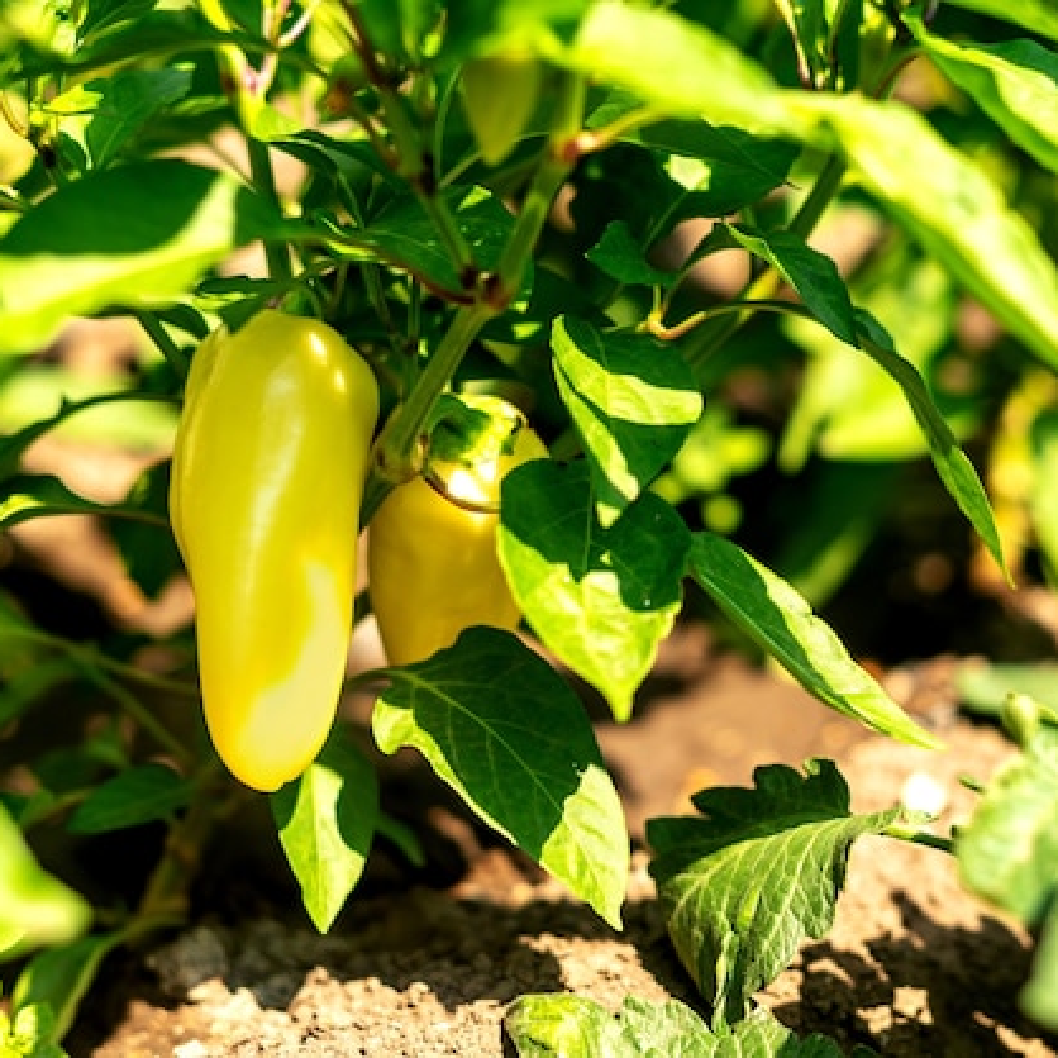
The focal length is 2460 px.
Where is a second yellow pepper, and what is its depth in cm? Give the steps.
Pixel: (449, 532)
Edges: (403, 664), (492, 398)
Size in the image = √((492 − 403)² + (664 − 398)²) = 280 px
Physical size ≈ 7.6 cm
Distance from the camera = focal length × physical size / size in the image = 2460 × 7.6 / 280 = 66.8 cm
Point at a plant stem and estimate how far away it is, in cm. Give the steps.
Pixel: (474, 312)
Edges: (363, 520), (580, 79)
Size in the image = √((580 − 363)² + (520 − 79)²) = 491 px
Physical size ≈ 11.7 cm
Distance from the camera = focal length × physical size / size in the image = 2460 × 11.7 / 491 = 58.6 cm
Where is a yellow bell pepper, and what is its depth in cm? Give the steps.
Pixel: (272, 532)
Edges: (267, 790), (277, 315)
Size in the image = √((277 − 267)² + (790 − 315)²) = 475 px
Physical size ≈ 11.9 cm
Distance from the camera = focal length × physical size / size in the image = 2460 × 11.9 / 475 = 61.6 cm
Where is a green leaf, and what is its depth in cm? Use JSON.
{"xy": [97, 254], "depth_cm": 52.2}
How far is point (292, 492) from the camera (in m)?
0.615
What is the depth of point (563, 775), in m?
0.640
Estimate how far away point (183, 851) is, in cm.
73.4
